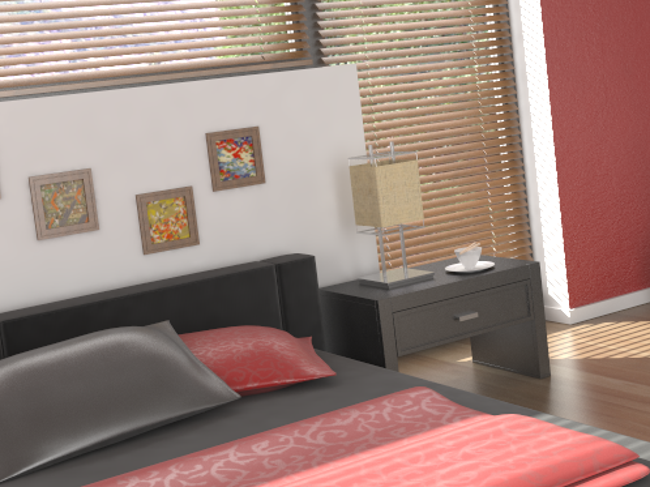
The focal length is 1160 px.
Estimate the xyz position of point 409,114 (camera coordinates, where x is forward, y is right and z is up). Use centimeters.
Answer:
(467, 34, 53)

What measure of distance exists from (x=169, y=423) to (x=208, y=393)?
0.42 ft

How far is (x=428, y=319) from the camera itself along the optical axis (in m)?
3.91

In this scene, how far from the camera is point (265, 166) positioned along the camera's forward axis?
405 cm

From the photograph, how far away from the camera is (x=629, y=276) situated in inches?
202

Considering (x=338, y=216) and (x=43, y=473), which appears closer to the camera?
(x=43, y=473)

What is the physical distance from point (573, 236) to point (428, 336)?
1.30 metres

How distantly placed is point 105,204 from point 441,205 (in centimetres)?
156

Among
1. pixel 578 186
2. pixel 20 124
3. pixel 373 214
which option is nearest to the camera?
pixel 20 124

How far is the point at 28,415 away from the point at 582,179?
9.38 ft

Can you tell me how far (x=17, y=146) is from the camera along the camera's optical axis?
3.61 metres

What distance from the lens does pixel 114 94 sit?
3.75 meters

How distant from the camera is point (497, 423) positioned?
8.45 feet

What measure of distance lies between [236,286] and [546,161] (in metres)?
1.72

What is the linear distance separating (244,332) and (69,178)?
2.60ft

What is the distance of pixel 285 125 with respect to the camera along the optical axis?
4.08 metres

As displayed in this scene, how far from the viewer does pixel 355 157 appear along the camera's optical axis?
13.4 ft

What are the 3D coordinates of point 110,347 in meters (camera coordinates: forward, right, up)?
(3.08, -0.56, -0.27)

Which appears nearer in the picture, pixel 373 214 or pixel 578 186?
pixel 373 214

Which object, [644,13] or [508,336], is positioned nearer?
[508,336]

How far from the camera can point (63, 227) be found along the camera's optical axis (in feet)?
12.1

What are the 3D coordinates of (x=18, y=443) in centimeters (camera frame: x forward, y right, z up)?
(282, -73, -48)

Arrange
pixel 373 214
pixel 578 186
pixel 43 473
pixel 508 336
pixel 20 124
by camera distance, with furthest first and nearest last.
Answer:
pixel 578 186
pixel 508 336
pixel 373 214
pixel 20 124
pixel 43 473
